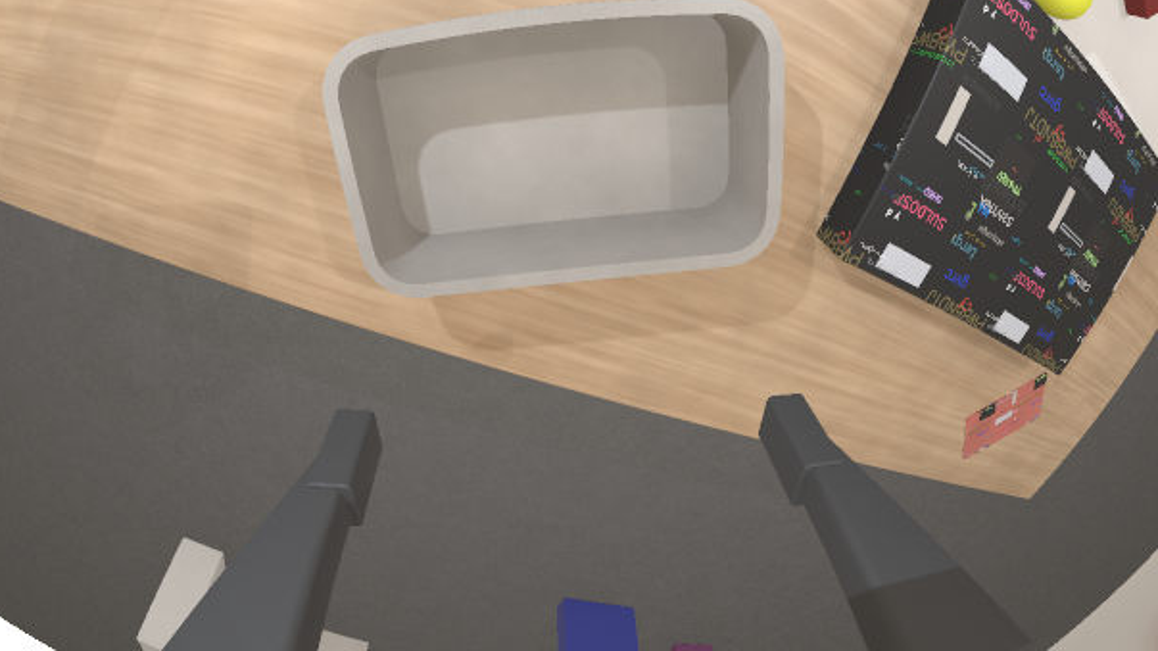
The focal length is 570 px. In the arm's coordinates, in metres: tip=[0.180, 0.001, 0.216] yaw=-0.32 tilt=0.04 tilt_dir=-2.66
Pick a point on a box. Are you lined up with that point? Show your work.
Box: pixel (999, 173)
Where the gripper would land: (559, 219)
Error right in the picture ≈ 0.222 m
Error up in the picture ≈ 0.042 m
Picture right, in the arm's axes = (cos(yaw), sin(yaw)) = (cos(-0.32), sin(-0.32)) = (0.949, -0.315)
Picture up, in the arm's axes = (-sin(yaw), cos(yaw)) = (0.315, 0.949)
Move = error right · picture right + error up · picture up = 0.222 · (0.949, -0.315) + 0.042 · (0.315, 0.949) = (0.224, -0.030) m
Goal = tip + move = (0.180, 0.001) + (0.224, -0.030) = (0.404, -0.029) m
Length of the move = √(0.224² + (-0.030)²) = 0.226 m
Lined up (within 0.02 m)? 0.226 ≥ 0.02, so no
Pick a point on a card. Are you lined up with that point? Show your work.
Card: pixel (1003, 415)
Where the gripper would land: (559, 219)
Error right in the picture ≈ 0.353 m
Error up in the picture ≈ -0.154 m
Picture right, in the arm's axes = (cos(yaw), sin(yaw)) = (cos(-0.32), sin(-0.32)) = (0.949, -0.315)
Picture up, in the arm's axes = (-sin(yaw), cos(yaw)) = (0.315, 0.949)
Move = error right · picture right + error up · picture up = 0.353 · (0.949, -0.315) + (-0.154) · (0.315, 0.949) = (0.286, -0.257) m
Goal = tip + move = (0.180, 0.001) + (0.286, -0.257) = (0.466, -0.256) m
Length of the move = √(0.286² + (-0.257)²) = 0.385 m
Lined up (within 0.02 m)? 0.385 ≥ 0.02, so no
